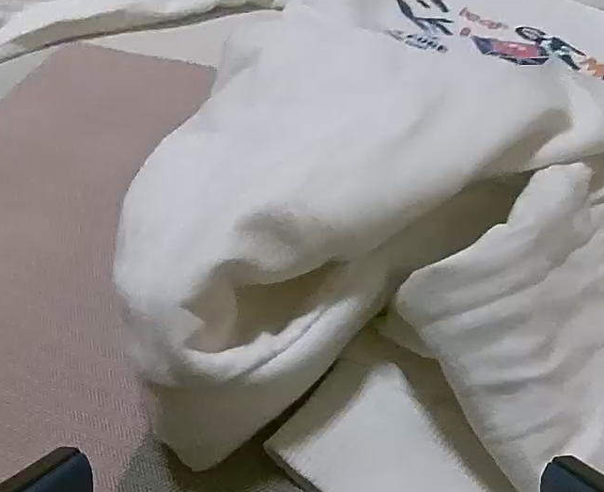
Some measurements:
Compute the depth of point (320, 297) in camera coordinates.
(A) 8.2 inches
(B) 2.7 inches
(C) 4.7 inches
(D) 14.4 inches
A
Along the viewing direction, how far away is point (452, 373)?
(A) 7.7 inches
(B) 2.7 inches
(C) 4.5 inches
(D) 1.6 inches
A
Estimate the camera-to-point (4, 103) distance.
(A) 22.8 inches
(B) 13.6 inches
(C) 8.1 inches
B
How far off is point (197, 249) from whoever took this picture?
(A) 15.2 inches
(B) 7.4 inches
B
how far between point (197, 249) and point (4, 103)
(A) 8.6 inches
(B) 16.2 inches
A
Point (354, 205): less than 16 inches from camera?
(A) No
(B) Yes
B
